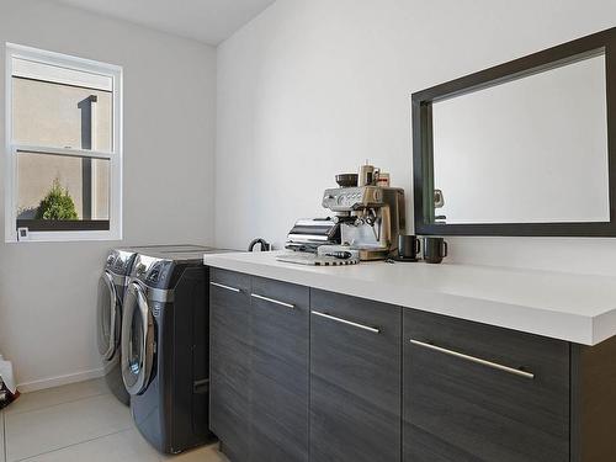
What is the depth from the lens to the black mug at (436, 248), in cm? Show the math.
Edge pixels: (435, 236), (435, 263)
Actual span across the line of sight ≈ 10.8 cm
Apparent span = 263 - 236 = 27 px
Focal length ≈ 410 px
Distance from the camera = focal length * actual span / apparent span = 410 * 10.8 / 27 = 164.0 cm
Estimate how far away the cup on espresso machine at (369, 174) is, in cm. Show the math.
Edge pixels: (367, 162), (367, 186)
Actual span across the line of sight ≈ 10.8 cm
Apparent span = 186 - 162 = 24 px
Distance from the camera = focal length * actual span / apparent span = 410 * 10.8 / 24 = 184.5 cm
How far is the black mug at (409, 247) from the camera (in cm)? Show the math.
Edge pixels: (409, 234), (409, 261)
Actual span across the line of sight ≈ 11.3 cm
Apparent span = 261 - 234 = 27 px
Distance from the camera = focal length * actual span / apparent span = 410 * 11.3 / 27 = 171.6 cm
